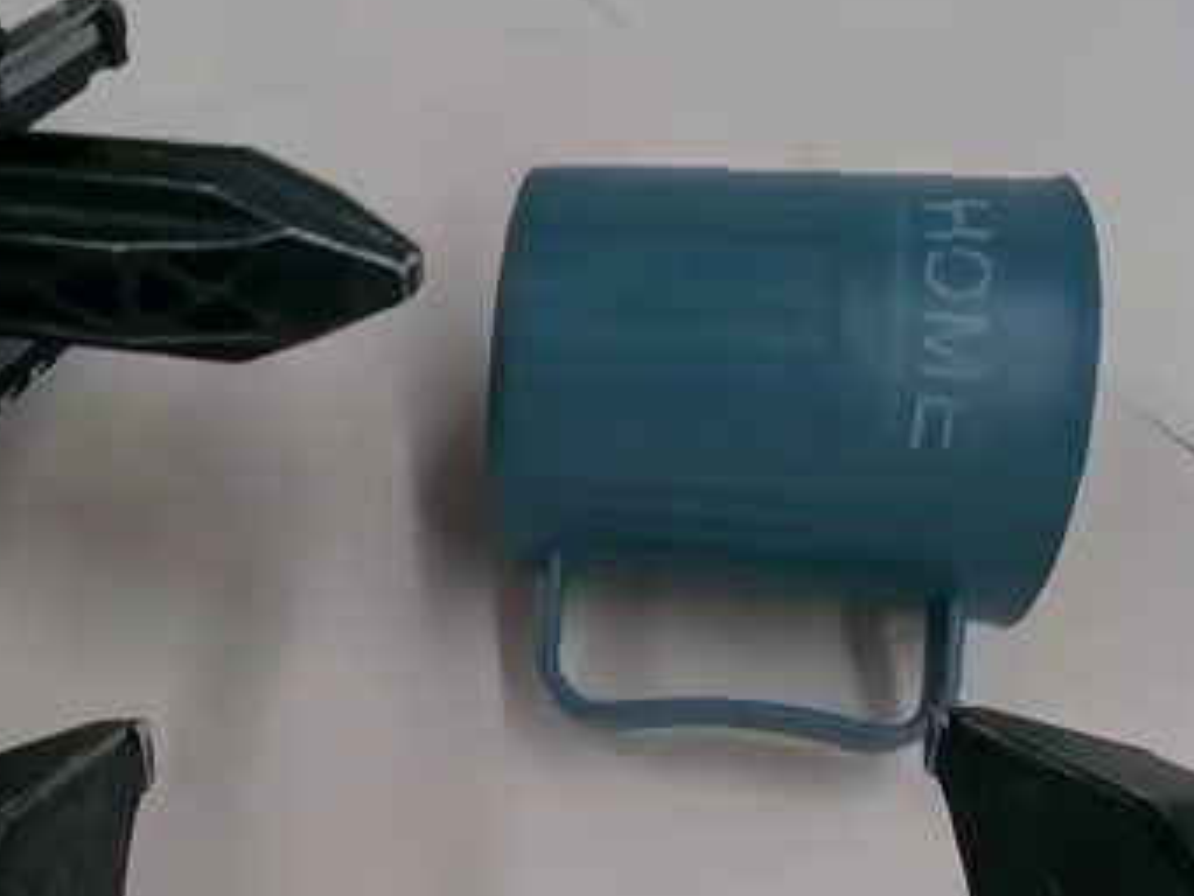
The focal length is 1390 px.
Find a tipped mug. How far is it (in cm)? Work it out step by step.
Position in the image: (793, 365)
Opposite edges: (490, 457), (1082, 470)
Size in pixels = sqrt((1082 - 490)^2 + (470 - 457)^2) = 592 px
Real size ≈ 9.4 cm
Depth = focal length * real size / size in pixels = 1390 * 9.4 / 592 = 22.1 cm
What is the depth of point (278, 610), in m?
0.27
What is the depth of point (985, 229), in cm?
21.7
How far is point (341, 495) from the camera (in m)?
0.28
